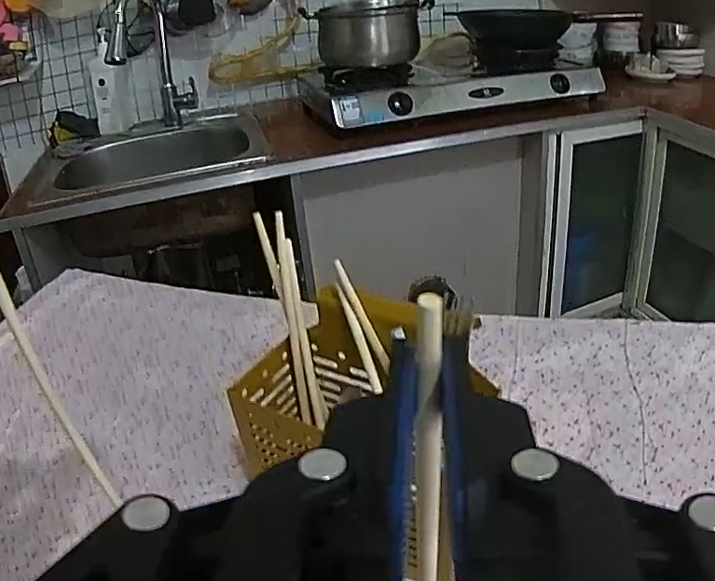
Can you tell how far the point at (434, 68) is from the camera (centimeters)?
135 cm, roughly.

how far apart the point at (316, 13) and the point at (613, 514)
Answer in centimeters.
The distance is about 130 cm.

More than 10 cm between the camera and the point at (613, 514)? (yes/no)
No

